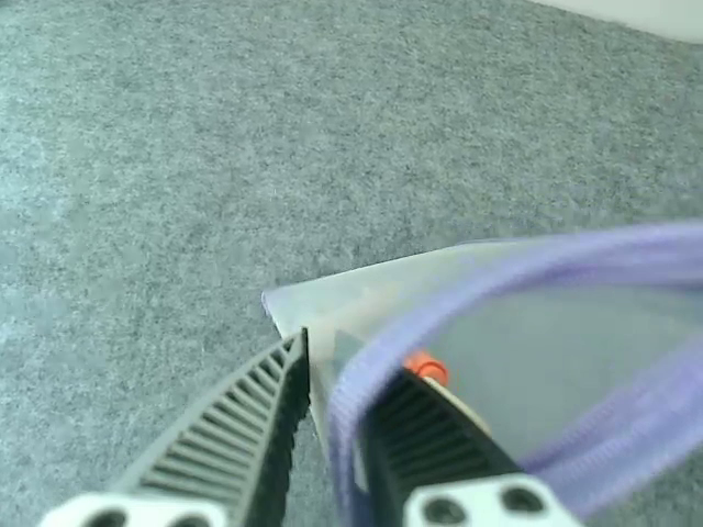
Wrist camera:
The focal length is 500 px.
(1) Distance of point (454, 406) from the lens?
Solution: about 103 mm
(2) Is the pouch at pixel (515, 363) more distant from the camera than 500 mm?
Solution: no
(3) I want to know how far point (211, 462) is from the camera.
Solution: about 86 mm
